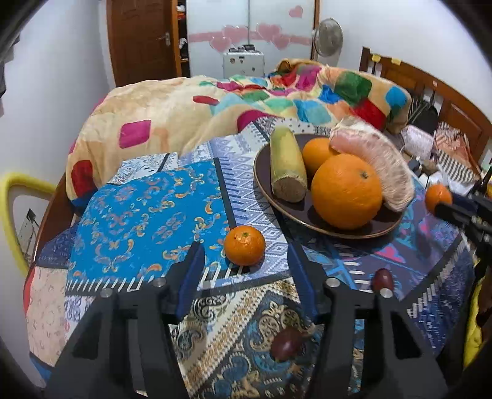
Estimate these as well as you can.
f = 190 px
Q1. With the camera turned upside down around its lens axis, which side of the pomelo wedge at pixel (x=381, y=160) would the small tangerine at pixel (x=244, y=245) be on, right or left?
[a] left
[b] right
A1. [b]

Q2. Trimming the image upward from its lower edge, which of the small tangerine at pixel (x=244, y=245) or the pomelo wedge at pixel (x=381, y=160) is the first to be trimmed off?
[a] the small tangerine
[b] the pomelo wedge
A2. [a]

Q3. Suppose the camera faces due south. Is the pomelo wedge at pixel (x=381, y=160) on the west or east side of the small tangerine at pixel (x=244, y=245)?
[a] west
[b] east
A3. [a]

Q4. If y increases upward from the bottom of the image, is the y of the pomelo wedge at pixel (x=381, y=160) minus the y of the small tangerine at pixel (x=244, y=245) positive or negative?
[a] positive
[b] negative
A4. [a]

